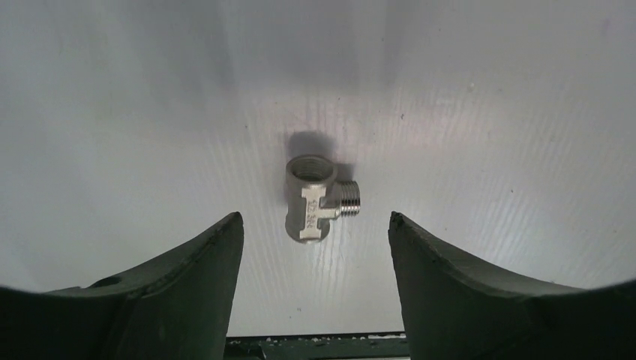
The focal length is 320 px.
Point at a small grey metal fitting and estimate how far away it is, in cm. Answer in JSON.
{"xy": [323, 199], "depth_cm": 16.4}
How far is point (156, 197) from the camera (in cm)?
19.2
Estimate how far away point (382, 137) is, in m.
0.17
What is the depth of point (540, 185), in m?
0.19
